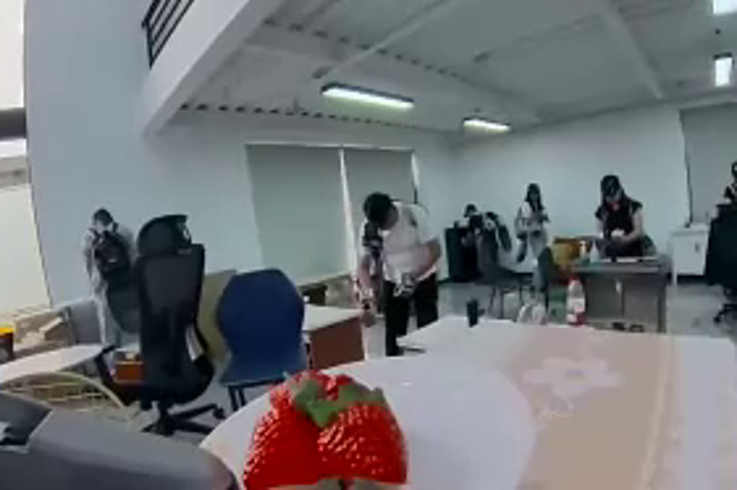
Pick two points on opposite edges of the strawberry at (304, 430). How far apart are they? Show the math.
Physical span ≈ 5.8 cm
Opposite edges: (252, 434), (399, 425)
Apparent span = √((399 − 252)² + (434 − 425)²) = 147 px
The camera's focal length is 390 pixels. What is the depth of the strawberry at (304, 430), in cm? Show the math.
Depth = focal length × physical span ÷ apparent span = 390 × 5.8 ÷ 147 = 15.4 cm
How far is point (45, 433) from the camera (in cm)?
11.4
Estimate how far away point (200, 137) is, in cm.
427.9
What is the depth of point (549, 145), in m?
5.239
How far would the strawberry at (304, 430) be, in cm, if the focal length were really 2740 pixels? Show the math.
Depth = focal length × physical span ÷ apparent span = 2740 × 5.8 ÷ 147 = 108.1 cm
